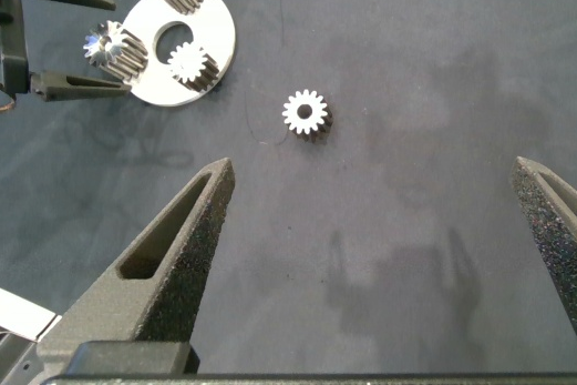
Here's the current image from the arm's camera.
**Starting at the middle of the photo, does the path to the larger gear at x=116, y=52 head towards or away from the left border?
A. away from B. towards**
B

**Counting objects from the left edge of the photo, would the larger gear at x=116, y=52 be counted before the smaller gear at x=308, y=117?
A. no B. yes**
B

